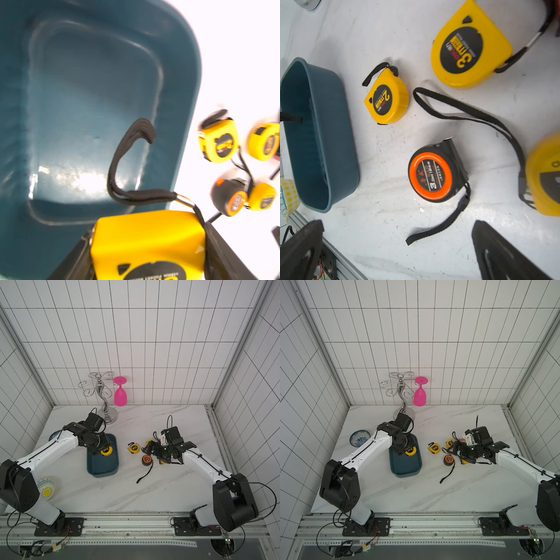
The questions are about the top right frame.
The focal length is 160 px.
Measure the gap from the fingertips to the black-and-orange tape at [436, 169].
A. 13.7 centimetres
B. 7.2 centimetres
B
